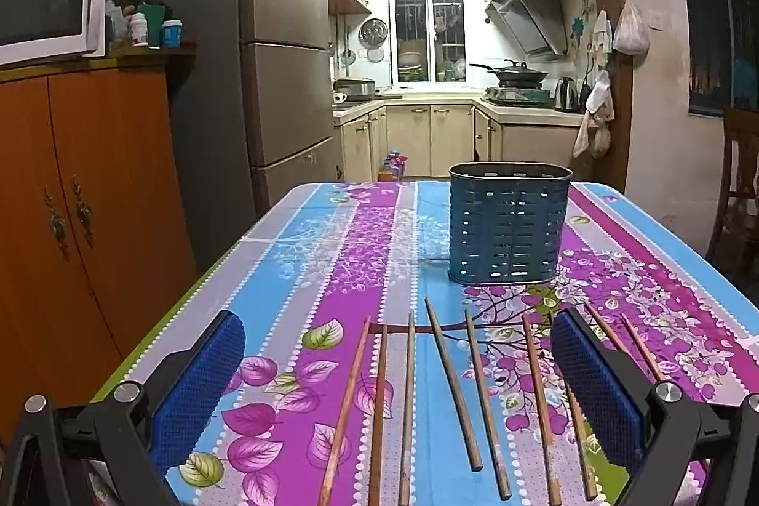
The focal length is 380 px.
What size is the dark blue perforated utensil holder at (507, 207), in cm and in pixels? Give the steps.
Physical size ≈ 15.9 cm
Edge pixels: (509, 282), (510, 162)
Size in the image = √((510 - 509)² + (282 - 162)²) = 120 px
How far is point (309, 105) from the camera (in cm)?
127.9
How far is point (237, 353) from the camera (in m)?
0.105
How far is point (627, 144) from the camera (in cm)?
149.2
